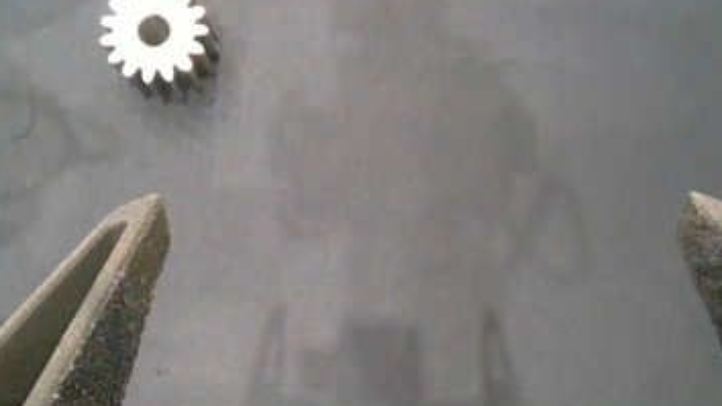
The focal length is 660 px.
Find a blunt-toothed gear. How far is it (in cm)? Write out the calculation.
Position in the image: (160, 39)
Edges: (125, 76), (197, 4)
Size in the image = √((197 - 125)² + (76 - 4)²) = 102 px
Physical size ≈ 4.7 cm
Depth = focal length · physical size / size in the image = 660 · 4.7 / 102 = 30.4 cm
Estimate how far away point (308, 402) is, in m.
0.32
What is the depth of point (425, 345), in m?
0.33
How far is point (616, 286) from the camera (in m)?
0.33
